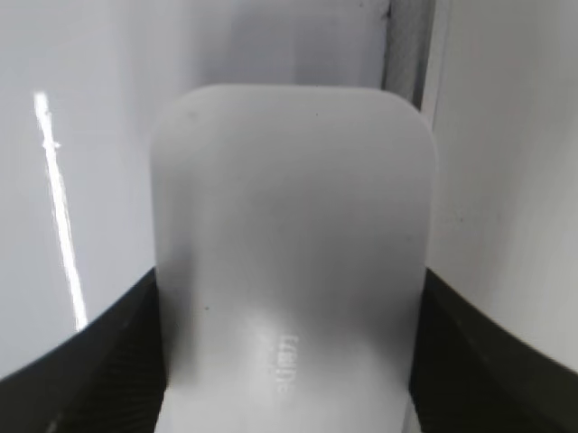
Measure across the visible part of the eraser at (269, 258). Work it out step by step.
Actual size ≈ 6.1 cm
Edges: (156, 258), (424, 258)
Size in the image = 424 − 156 = 268 px
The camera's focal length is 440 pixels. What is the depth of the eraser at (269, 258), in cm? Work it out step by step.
Distance from the camera = focal length × actual size / size in the image = 440 × 6.1 / 268 = 10.0 cm
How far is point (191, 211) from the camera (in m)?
0.098
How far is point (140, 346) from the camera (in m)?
0.090
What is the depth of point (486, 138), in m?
0.164
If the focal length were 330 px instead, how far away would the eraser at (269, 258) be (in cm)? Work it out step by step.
Distance from the camera = focal length × actual size / size in the image = 330 × 6.1 / 268 = 7.5 cm
